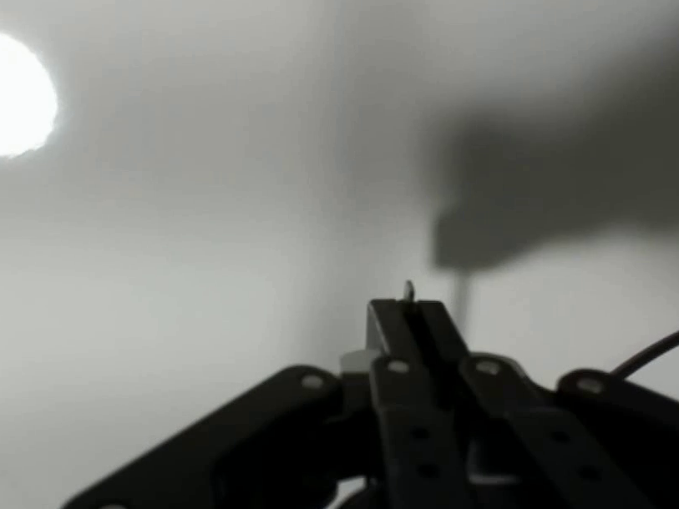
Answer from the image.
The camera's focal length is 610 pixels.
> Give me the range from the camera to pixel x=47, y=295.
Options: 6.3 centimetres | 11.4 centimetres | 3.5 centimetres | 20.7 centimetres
20.7 centimetres
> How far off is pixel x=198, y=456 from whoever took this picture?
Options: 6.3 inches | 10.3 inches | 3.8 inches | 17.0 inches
3.8 inches
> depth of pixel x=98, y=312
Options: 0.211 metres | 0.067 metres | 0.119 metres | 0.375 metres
0.211 metres
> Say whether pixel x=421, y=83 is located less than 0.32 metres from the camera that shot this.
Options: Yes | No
Yes
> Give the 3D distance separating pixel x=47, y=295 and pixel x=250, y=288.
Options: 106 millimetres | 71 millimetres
71 millimetres
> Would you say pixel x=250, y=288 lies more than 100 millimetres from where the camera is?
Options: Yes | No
Yes
